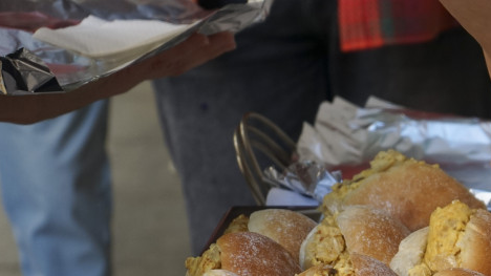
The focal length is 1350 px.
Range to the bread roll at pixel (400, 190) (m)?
0.958 m
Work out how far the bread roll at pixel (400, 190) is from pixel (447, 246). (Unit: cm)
10.9 cm
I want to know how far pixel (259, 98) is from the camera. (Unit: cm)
140.9 cm
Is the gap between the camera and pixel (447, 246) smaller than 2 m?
yep
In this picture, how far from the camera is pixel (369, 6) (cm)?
135.1 cm
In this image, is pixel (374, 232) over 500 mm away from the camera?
yep
